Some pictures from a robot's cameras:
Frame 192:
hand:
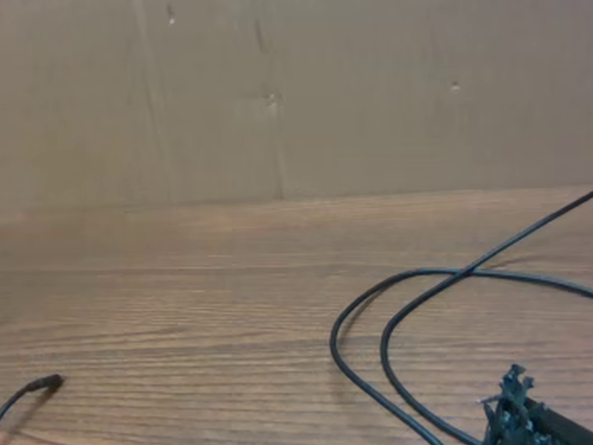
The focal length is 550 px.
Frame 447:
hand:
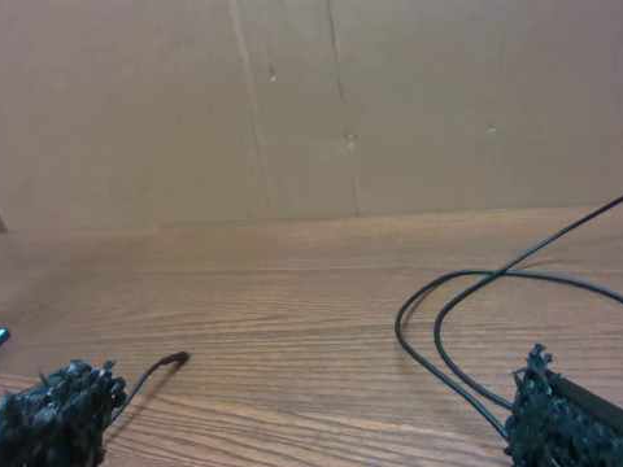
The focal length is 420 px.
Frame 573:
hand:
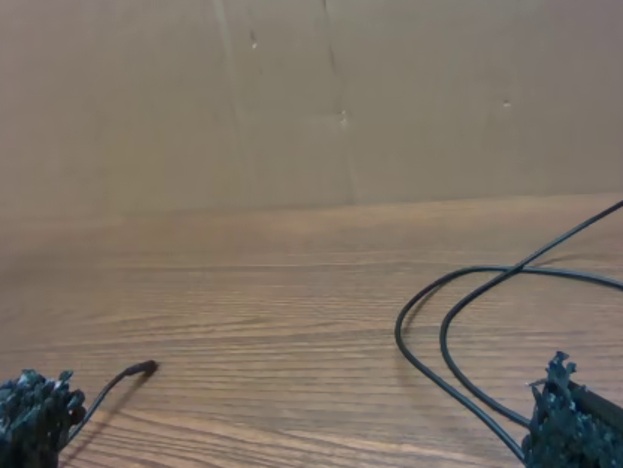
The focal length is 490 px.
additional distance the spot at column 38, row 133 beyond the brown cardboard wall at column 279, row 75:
6.0 inches.
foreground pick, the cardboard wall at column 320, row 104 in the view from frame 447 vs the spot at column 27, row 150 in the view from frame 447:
The cardboard wall at column 320, row 104 in the view from frame 447.
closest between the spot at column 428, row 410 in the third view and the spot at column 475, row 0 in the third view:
The spot at column 428, row 410 in the third view.
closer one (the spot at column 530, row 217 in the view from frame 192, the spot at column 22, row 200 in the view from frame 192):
The spot at column 530, row 217 in the view from frame 192.
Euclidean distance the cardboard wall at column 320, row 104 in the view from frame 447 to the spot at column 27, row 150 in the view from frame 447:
24.0 inches.
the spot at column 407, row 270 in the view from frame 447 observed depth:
19.2 inches.
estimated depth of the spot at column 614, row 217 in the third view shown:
19.8 inches.
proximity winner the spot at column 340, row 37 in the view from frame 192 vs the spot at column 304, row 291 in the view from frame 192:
The spot at column 304, row 291 in the view from frame 192.
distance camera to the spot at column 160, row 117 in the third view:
27.1 inches.
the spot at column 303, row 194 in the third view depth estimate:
26.6 inches.
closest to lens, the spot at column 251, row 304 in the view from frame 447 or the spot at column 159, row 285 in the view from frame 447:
The spot at column 251, row 304 in the view from frame 447.
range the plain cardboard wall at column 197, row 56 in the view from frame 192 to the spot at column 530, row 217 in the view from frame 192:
15.1 inches.
